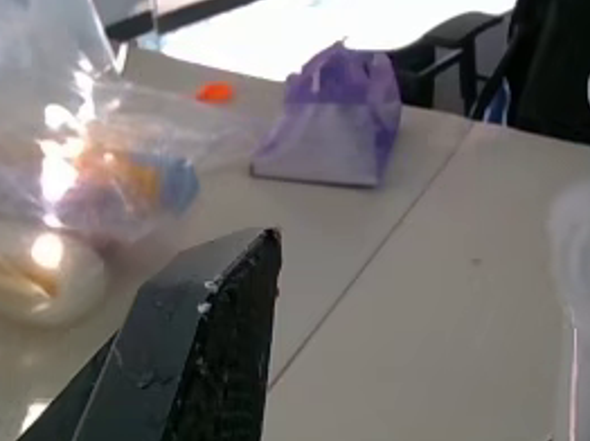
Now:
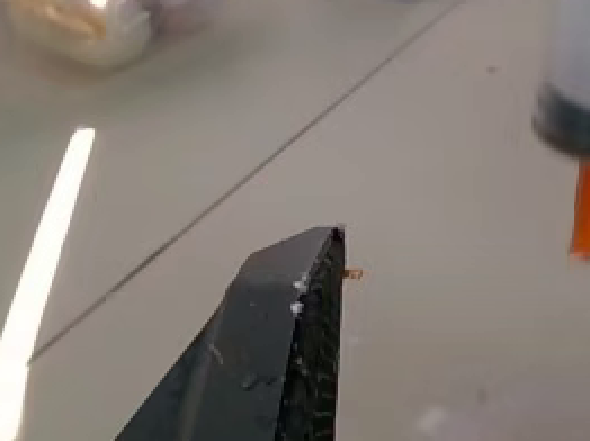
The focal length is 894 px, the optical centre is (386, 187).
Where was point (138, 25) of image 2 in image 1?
[95, 276]
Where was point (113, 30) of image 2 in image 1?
[68, 286]
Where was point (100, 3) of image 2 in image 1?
[52, 263]
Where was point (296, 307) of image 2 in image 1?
on the gripper
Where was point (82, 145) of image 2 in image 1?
hidden
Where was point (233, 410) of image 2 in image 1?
on the gripper
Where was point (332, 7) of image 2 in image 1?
[298, 212]
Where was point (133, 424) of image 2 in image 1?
on the gripper
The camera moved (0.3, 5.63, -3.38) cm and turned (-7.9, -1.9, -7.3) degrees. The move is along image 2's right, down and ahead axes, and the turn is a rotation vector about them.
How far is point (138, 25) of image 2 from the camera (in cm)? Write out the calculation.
Same point in image 1: (95, 276)
Lens distortion: small
With the camera's turn undone = (95, 276) rotated by (7.9, 1.9, 7.3) degrees = (127, 117)
Shift in y = 117 - 25 = 92 px
Pixels from centre = 117 - 187 = -70 px
Depth = (focal length * move down - pixels from centre * move ahead) / shift = (894 * 5.63 - (-70) * (-3.38)) / 92 = (5033.22 - 236.6) / 92 = 4796.62 / 92 = 52.1 cm
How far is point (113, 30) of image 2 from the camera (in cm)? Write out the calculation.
Same point in image 1: (68, 286)
Lens distortion: small
With the camera's turn undone = (68, 286) rotated by (7.9, 1.9, 7.3) degrees = (100, 124)
Shift in y = 124 - 30 = 94 px
Pixels from centre = 124 - 187 = -63 px
Depth = (focal length * move down - pixels from centre * move ahead) / shift = (894 * 5.63 - (-63) * (-3.38)) / 94 = (5033.22 - 212.94) / 94 = 4820.28 / 94 = 51.3 cm
